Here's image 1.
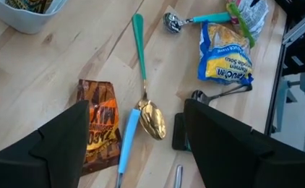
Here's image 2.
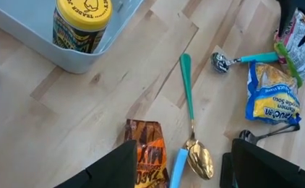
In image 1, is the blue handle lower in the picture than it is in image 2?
no
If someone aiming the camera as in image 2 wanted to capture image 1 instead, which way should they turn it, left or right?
right
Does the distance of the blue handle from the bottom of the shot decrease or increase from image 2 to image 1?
increase
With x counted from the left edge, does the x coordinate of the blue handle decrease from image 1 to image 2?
no
